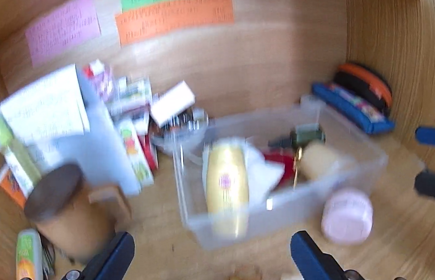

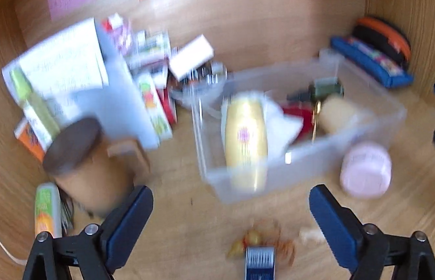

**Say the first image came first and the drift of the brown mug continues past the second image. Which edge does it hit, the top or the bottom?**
the top

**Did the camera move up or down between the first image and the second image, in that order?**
down

